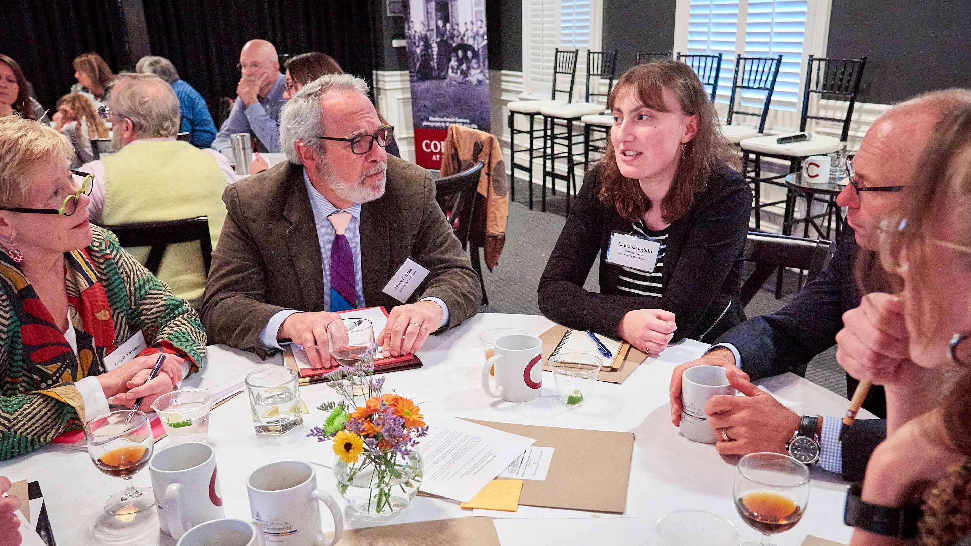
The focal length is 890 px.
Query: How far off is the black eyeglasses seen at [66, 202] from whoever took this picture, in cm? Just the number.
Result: 124
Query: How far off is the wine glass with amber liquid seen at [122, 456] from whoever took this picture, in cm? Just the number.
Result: 94
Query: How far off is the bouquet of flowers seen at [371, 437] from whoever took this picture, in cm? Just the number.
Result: 86
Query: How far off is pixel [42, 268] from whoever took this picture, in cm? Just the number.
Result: 127
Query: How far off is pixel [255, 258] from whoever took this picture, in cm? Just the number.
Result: 154
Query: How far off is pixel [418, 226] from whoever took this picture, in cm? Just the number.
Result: 165
